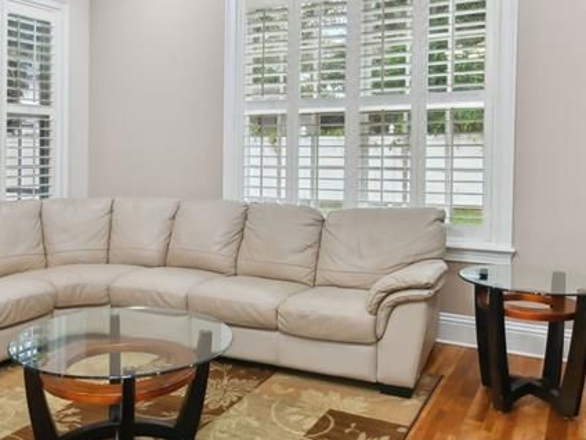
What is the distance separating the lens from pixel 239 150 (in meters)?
4.77

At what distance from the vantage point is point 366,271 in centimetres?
399

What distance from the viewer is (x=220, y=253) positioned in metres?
4.37

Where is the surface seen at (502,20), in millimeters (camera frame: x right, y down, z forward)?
(1217, -1194, 3911)

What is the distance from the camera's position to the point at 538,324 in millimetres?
4150

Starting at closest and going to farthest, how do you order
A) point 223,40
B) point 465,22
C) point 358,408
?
point 358,408
point 465,22
point 223,40

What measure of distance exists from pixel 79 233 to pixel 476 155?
8.83 feet

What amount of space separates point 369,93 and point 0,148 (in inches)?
105

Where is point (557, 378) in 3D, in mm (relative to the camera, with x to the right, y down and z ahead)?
(1272, 750, 3528)

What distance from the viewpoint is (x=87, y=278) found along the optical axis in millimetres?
4038

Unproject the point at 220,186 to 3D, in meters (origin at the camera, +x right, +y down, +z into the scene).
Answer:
(-0.56, -0.27, 4.87)

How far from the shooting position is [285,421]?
313cm

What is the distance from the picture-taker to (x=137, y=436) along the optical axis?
2.87 metres

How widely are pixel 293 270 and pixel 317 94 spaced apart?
1.23m

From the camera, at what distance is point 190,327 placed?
9.87 feet

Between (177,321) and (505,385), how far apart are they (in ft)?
5.12

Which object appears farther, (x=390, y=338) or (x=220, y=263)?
(x=220, y=263)

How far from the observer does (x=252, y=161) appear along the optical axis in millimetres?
4755

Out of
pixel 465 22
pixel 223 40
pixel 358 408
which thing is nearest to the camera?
pixel 358 408

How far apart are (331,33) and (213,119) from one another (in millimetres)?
1094

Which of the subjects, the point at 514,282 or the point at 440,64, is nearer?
the point at 514,282

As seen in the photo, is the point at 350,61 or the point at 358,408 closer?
the point at 358,408

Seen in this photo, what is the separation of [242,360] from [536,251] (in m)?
1.81
